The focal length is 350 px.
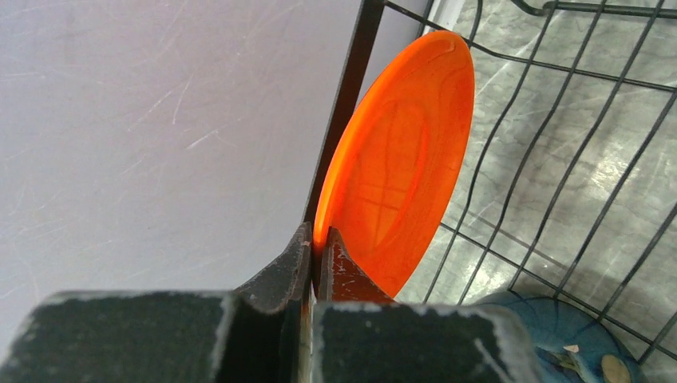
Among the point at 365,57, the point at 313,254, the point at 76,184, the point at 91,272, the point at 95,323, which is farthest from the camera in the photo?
the point at 91,272

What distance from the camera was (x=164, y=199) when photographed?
0.915 ft

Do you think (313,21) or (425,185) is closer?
(425,185)

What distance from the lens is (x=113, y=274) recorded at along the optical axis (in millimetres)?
286

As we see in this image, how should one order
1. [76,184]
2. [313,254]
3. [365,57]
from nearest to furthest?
[313,254] → [365,57] → [76,184]

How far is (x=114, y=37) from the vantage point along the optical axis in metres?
0.20

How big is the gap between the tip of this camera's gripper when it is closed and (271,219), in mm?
226

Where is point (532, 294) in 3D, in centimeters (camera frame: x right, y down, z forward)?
(13.7, 7.1, 24.1)

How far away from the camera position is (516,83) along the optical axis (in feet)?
0.85

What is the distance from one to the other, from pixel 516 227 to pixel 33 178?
0.34 m

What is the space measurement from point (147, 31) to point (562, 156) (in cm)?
28.7

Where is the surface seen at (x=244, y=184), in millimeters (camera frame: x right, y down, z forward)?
(-86, -8, 321)

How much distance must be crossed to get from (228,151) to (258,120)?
0.04m

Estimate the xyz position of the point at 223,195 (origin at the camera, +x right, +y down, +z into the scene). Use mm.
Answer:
(-103, 2, 313)

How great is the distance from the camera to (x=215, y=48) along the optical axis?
242 mm

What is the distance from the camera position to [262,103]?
287mm

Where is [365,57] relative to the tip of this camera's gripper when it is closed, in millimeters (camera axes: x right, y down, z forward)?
(20, -87, 25)

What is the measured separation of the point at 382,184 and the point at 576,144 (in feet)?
0.52

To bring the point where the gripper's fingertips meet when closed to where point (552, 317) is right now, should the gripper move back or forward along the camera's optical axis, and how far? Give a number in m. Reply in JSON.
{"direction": "forward", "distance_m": 0.061}

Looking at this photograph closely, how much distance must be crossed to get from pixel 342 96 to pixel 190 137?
0.477 feet

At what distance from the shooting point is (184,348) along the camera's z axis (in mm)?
31

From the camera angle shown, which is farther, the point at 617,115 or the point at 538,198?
the point at 538,198

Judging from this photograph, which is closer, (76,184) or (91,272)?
(76,184)

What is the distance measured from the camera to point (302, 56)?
0.29m

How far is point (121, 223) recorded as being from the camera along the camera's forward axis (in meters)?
0.27

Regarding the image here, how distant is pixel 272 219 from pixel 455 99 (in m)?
0.24

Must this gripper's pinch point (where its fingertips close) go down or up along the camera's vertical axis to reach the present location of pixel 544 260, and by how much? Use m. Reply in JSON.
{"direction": "down", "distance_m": 0.032}
